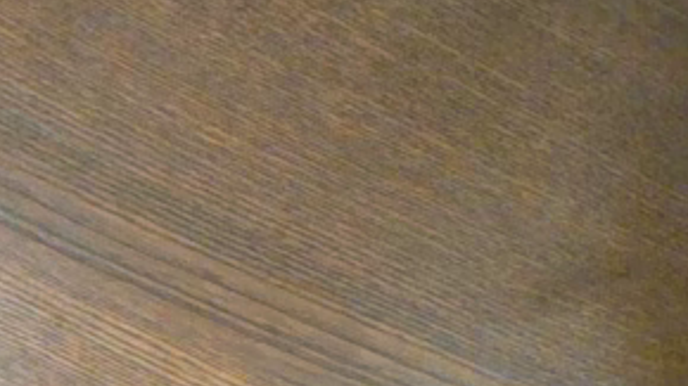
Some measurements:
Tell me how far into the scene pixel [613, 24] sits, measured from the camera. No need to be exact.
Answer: Around 0.27 m.
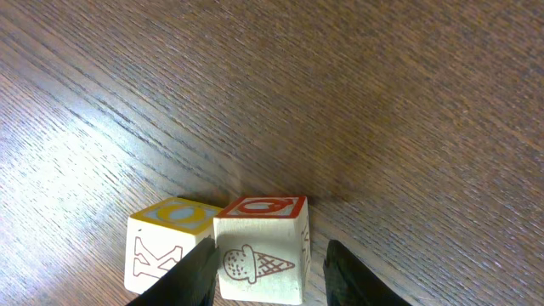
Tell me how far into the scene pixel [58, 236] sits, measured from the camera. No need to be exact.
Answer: Around 0.15 m.
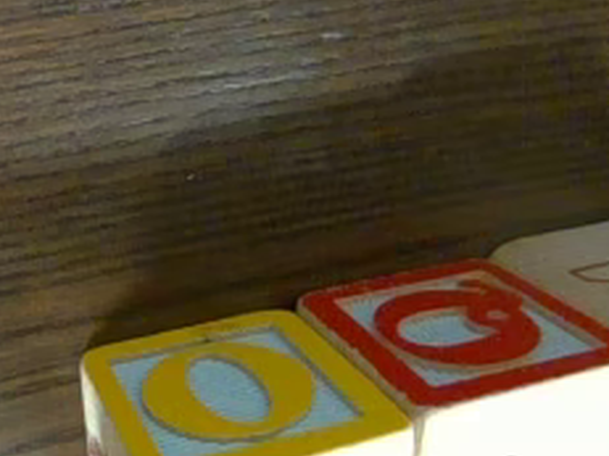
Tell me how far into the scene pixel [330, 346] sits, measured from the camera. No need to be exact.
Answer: Around 0.10 m.
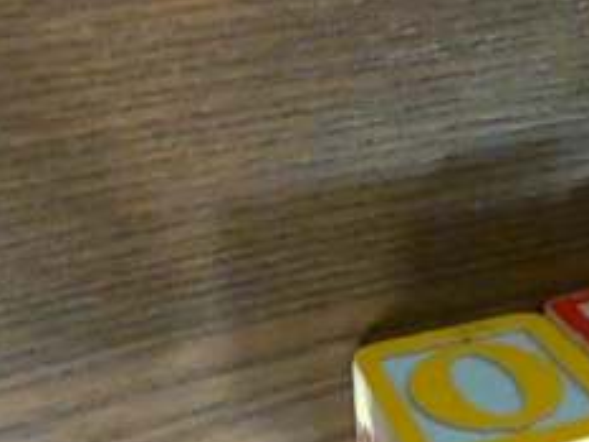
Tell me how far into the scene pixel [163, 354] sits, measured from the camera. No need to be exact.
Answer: Around 0.11 m.
